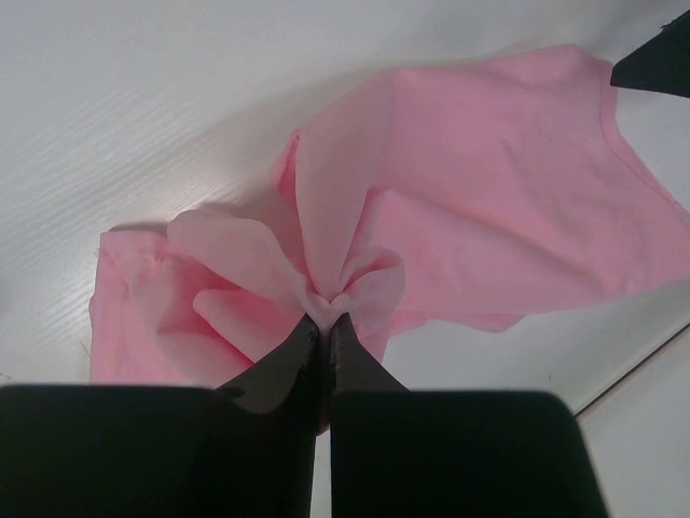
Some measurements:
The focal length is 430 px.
Distance between the surface at (370, 362) and the surface at (290, 146) please
My estimate is 23.4 cm.
What's the distance to the surface at (236, 91) from the camera position?
I'd estimate 29.1 cm.
What distance is the surface at (332, 364) from the camera at?
The depth is 9.3 cm.
distance camera the surface at (290, 146)
Looks like 29.8 cm.
Which is further off, the surface at (177, 72) or the surface at (370, 362)?
The surface at (177, 72) lies farther out.
So how far is the surface at (332, 364) from the surface at (443, 190)?
Roughly 26.1 cm.
